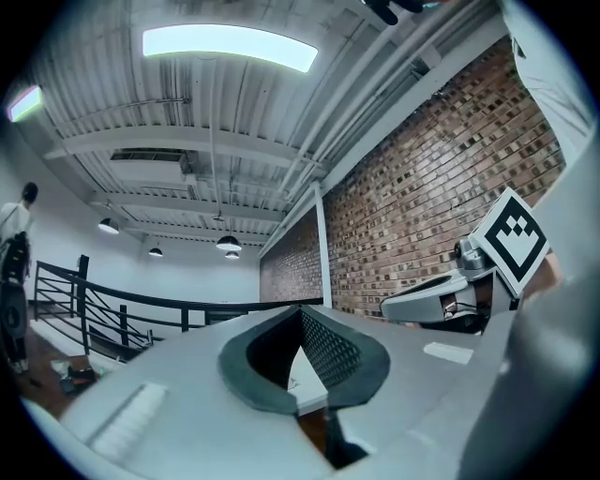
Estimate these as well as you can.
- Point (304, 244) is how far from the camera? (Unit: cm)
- 249 centimeters.
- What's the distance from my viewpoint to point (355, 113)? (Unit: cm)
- 109 centimeters.
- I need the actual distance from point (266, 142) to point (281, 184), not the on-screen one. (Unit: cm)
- 64 centimeters.
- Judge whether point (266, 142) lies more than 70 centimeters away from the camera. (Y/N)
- Y.
